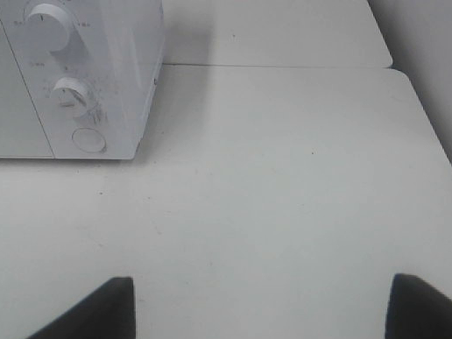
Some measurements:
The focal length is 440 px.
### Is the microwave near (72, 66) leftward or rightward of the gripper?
Left, no doubt.

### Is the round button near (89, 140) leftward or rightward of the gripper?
Left, no doubt.

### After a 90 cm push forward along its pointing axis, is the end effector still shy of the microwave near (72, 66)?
No

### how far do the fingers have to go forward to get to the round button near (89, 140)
The round button near (89, 140): 15.5 in.

